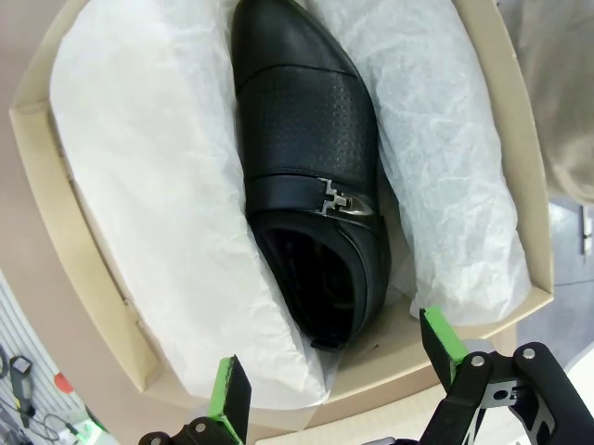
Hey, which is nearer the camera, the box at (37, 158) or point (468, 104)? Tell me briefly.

point (468, 104)

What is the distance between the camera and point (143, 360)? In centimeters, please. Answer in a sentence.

I'd say 34.2 centimetres.

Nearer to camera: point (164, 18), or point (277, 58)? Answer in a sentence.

Point (164, 18) is the nearer one.

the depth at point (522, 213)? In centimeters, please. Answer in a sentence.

I'd estimate 22.8 centimetres.

